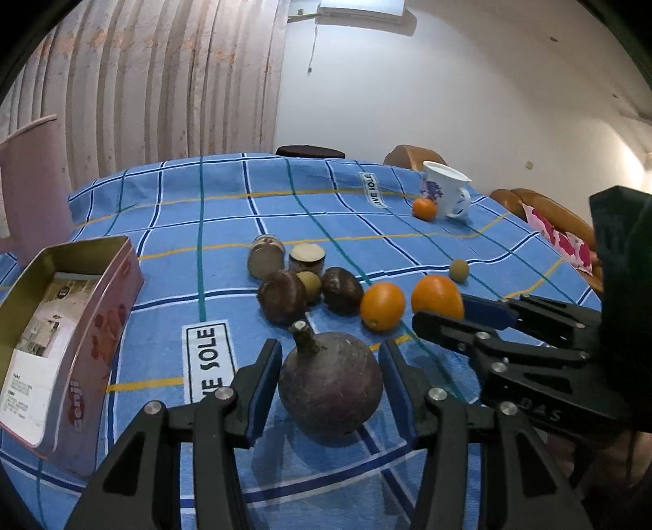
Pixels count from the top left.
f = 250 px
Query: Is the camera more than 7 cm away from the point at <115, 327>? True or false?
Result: True.
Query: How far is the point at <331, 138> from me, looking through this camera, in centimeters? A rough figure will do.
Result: 231 cm from the camera.
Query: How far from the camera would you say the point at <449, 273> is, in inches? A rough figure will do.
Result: Close to 11 in.
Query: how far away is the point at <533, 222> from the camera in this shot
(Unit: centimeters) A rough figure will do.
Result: Approximately 172 cm.
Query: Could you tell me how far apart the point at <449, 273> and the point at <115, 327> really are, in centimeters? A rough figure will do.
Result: Around 34 cm.
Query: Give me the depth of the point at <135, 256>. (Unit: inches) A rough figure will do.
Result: Roughly 7 in.
